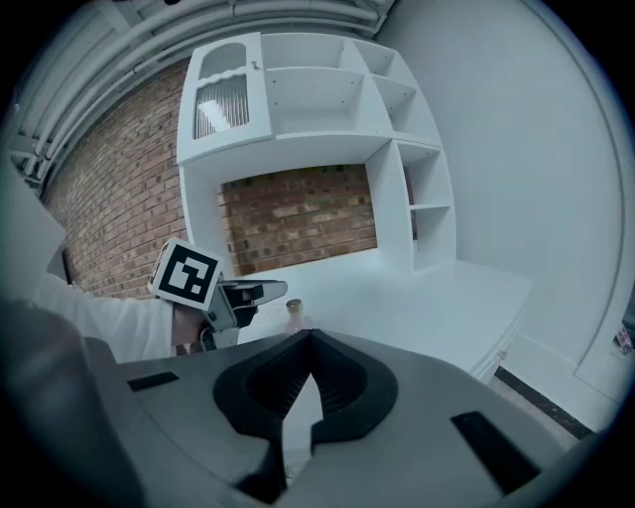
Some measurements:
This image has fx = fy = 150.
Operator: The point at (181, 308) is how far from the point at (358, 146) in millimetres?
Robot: ~648 mm.
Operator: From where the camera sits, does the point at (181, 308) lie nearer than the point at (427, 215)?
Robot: Yes.
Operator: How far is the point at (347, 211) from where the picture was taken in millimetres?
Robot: ~736 mm.
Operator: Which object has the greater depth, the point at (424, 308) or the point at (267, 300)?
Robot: The point at (424, 308).
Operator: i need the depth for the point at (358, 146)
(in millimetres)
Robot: ~471 mm.
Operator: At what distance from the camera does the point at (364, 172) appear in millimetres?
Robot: ~716 mm.
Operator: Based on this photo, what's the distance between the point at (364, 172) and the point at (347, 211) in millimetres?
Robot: ~240 mm.
